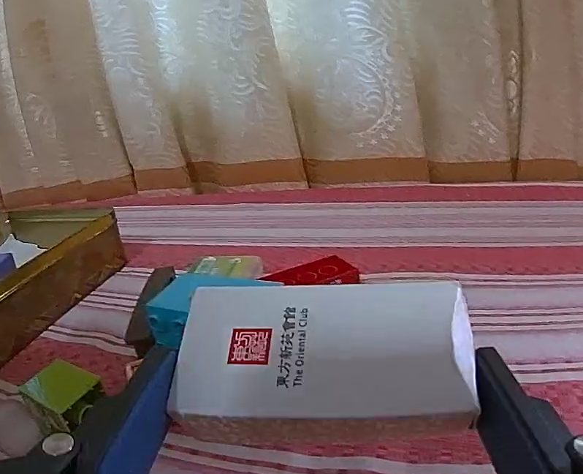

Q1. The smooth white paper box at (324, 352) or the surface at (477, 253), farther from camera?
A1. surface at (477, 253)

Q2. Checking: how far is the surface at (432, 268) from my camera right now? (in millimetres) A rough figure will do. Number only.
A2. 331

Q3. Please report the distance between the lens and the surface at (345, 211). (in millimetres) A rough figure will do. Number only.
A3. 473

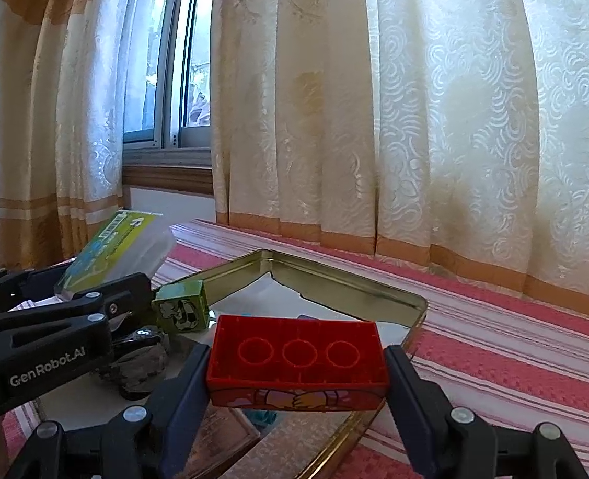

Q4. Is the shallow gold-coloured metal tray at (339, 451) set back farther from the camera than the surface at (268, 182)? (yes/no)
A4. No.

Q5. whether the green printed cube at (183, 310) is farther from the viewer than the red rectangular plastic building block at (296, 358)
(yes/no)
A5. Yes.

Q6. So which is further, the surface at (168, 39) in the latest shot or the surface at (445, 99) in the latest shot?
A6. surface at (168, 39) in the latest shot

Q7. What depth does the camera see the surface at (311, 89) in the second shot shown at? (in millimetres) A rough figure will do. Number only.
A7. 484

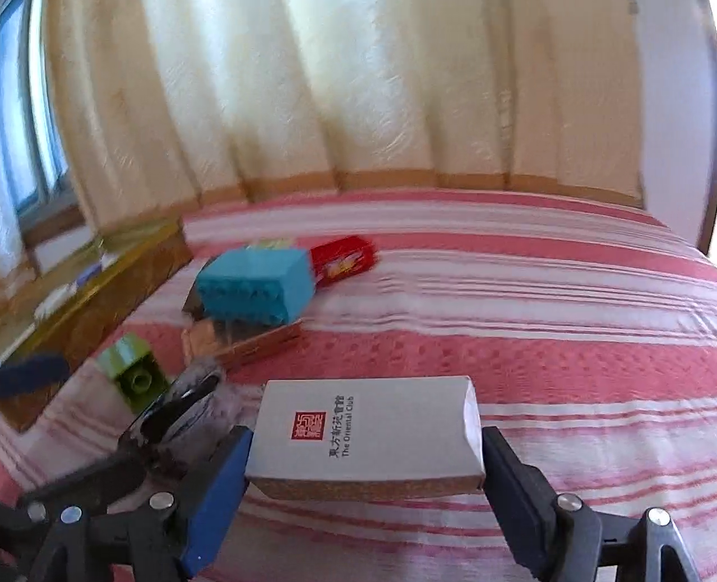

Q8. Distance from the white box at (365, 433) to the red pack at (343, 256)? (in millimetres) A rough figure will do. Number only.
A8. 180

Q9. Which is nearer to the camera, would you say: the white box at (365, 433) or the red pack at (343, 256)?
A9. white box

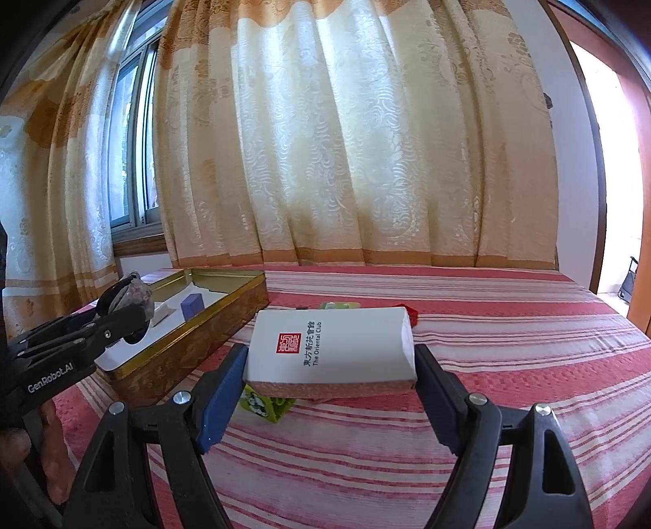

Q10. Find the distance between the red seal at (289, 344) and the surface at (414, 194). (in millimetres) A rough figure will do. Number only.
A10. 463

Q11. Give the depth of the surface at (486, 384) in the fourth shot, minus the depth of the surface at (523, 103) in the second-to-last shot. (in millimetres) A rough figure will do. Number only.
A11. -216

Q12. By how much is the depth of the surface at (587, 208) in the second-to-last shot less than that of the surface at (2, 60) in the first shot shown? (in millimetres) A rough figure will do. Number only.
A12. 140

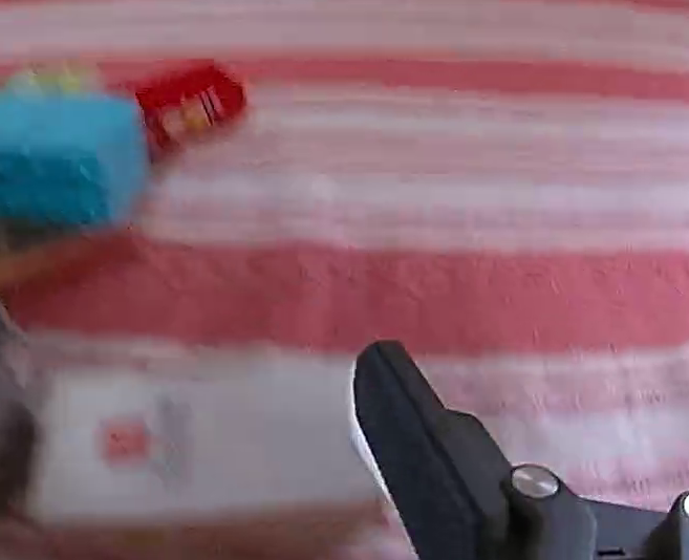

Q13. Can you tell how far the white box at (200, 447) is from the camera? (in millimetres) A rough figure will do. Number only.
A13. 140

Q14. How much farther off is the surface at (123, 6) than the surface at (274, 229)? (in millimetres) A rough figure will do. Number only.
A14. 185

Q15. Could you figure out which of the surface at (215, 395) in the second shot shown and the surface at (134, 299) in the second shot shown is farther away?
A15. surface at (134, 299) in the second shot shown

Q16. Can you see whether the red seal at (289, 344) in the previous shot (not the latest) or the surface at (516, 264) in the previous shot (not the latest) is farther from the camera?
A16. surface at (516, 264) in the previous shot (not the latest)

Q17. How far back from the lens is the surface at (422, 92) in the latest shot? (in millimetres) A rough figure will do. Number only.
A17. 326

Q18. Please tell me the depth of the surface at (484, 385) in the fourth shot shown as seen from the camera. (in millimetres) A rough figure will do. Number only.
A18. 181

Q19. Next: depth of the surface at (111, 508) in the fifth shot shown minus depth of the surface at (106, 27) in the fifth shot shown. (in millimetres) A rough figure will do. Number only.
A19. -266

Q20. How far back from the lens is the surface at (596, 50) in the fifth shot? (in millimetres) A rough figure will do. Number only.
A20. 385

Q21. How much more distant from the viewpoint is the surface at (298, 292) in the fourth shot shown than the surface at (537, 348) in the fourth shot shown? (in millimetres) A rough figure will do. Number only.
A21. 226

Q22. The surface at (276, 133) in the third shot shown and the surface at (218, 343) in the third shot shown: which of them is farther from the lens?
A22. surface at (276, 133) in the third shot shown

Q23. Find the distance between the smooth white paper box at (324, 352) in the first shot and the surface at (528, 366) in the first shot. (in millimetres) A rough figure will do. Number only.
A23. 161

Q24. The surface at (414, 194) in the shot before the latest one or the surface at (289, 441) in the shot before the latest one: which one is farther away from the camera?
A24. surface at (414, 194) in the shot before the latest one

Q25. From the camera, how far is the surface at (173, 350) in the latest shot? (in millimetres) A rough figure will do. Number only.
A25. 192

